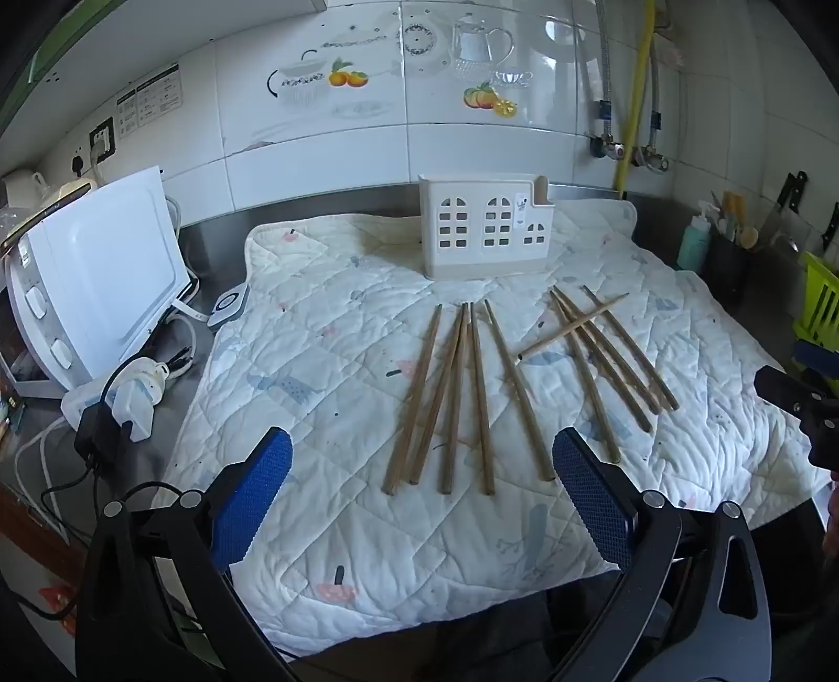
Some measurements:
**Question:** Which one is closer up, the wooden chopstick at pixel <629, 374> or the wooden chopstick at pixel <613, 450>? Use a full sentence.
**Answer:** Comparing the wooden chopstick at pixel <629, 374> with the wooden chopstick at pixel <613, 450>, the nearer to the camera is the wooden chopstick at pixel <613, 450>.

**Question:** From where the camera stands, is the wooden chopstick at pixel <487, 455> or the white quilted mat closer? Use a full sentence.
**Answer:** Depth-wise, of the wooden chopstick at pixel <487, 455> and the white quilted mat, the nearer is the wooden chopstick.

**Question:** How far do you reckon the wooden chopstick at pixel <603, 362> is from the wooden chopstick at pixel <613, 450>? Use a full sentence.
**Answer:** The segment joining the wooden chopstick at pixel <603, 362> and the wooden chopstick at pixel <613, 450> has a length of 11.1 centimeters.

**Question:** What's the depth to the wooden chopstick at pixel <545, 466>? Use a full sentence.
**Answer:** The distance from the camera to the wooden chopstick at pixel <545, 466> comes out to 21.1 centimeters.

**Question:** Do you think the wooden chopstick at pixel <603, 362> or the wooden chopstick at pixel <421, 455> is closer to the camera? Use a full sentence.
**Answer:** Between the wooden chopstick at pixel <421, 455> and the wooden chopstick at pixel <603, 362>, the nearer to the camera turns out to be the wooden chopstick at pixel <421, 455>.

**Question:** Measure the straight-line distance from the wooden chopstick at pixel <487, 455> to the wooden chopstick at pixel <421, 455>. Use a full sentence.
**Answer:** The wooden chopstick at pixel <487, 455> and the wooden chopstick at pixel <421, 455> are 4.9 centimeters apart.

